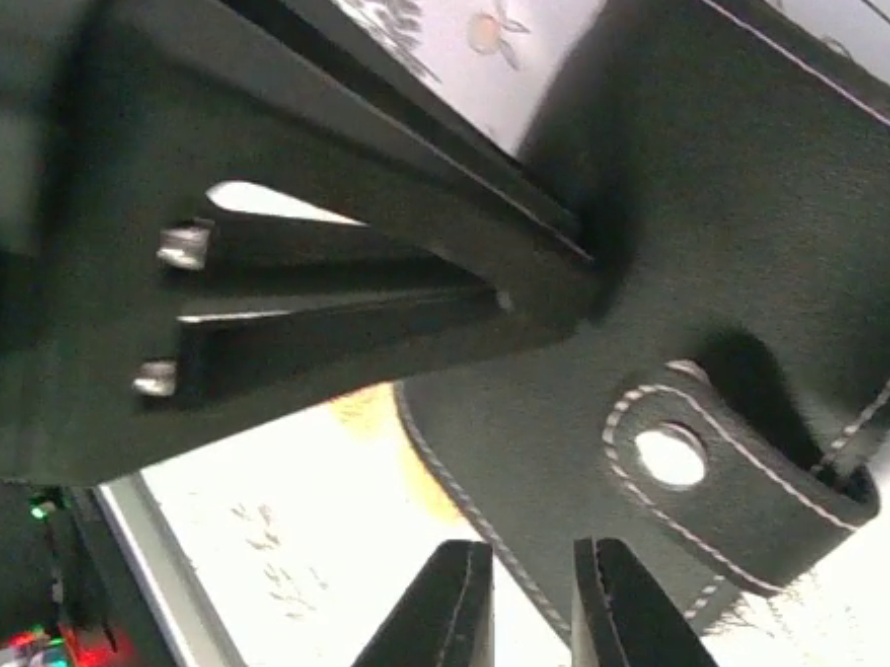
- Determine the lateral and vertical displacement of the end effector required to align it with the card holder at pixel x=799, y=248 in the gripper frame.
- 0.035 metres right, 0.024 metres up
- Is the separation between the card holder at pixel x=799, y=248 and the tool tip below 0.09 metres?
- yes
